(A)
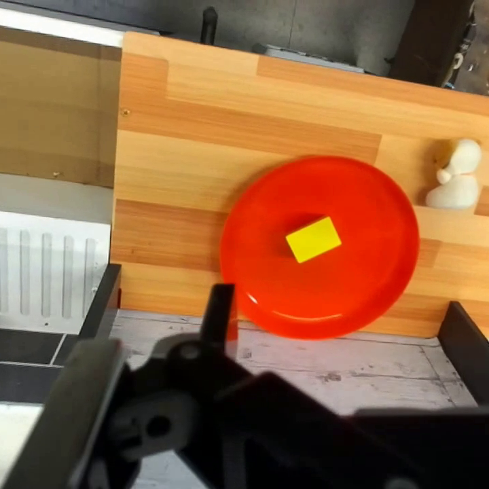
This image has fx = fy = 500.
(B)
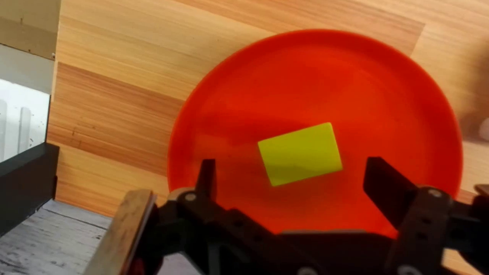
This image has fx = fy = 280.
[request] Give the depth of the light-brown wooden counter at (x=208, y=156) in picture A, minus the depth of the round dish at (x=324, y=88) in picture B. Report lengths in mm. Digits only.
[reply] 240
